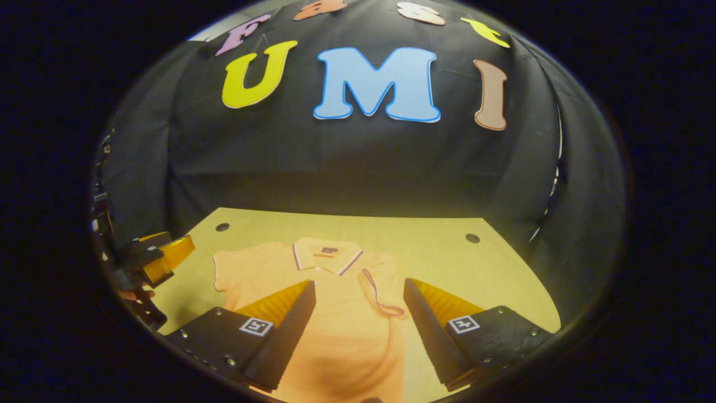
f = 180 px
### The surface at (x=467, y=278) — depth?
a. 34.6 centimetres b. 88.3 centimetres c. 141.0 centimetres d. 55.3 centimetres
a

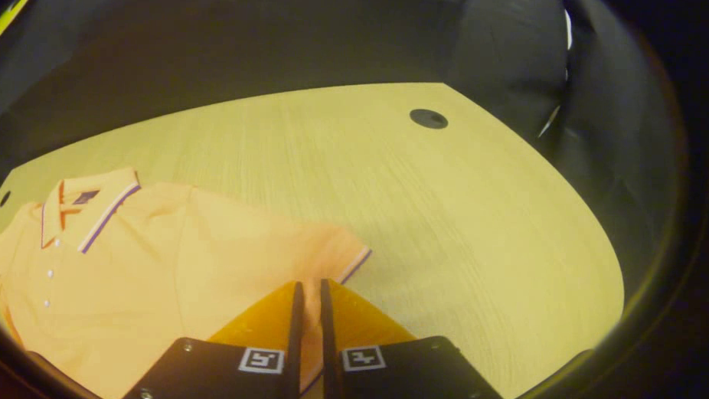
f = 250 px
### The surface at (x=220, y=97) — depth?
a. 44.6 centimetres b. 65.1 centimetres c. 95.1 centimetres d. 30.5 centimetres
d

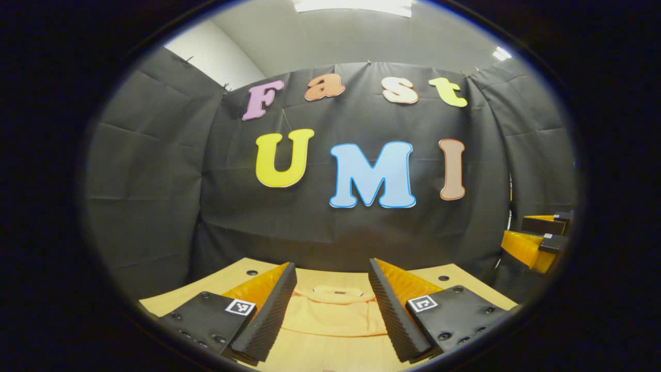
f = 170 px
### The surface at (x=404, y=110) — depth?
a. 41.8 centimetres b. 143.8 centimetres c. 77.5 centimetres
c

